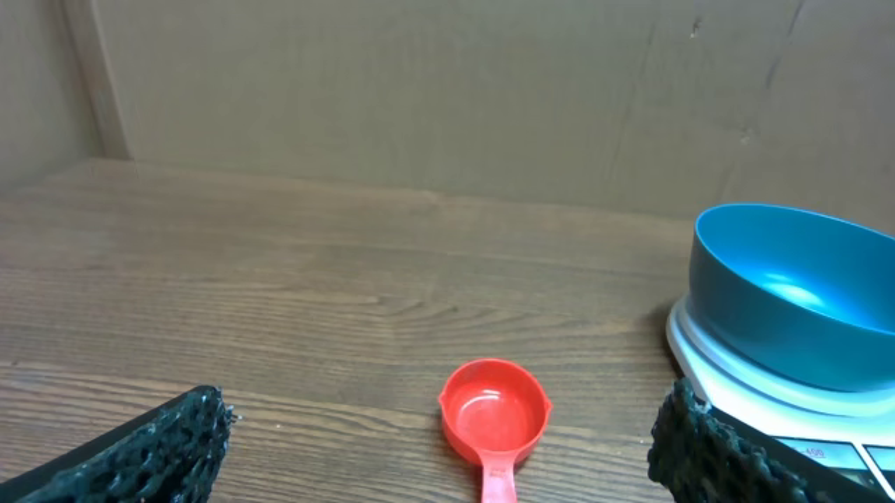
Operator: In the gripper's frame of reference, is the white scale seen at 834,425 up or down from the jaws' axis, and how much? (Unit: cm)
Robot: The gripper's vertical error to the white scale seen at 834,425, expressed in its own frame, is 15.1 centimetres down.
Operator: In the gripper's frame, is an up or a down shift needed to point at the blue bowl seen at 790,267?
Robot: To aim directly at the blue bowl seen at 790,267, the end effector must shift, in its own frame, down.
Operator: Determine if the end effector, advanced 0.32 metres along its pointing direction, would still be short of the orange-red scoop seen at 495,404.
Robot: nope
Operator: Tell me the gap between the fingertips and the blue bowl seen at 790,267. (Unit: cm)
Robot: About 40.5 centimetres from the blue bowl seen at 790,267.
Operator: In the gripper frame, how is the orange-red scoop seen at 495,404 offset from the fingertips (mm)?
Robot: In the end effector's own frame, reaching the orange-red scoop seen at 495,404 takes a move of 31 millimetres right, 150 millimetres down and 154 millimetres forward.
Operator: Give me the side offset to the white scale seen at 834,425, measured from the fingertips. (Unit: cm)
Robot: From here, 24.4 centimetres right.
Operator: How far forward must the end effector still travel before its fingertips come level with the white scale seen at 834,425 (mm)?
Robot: Still 137 millimetres.
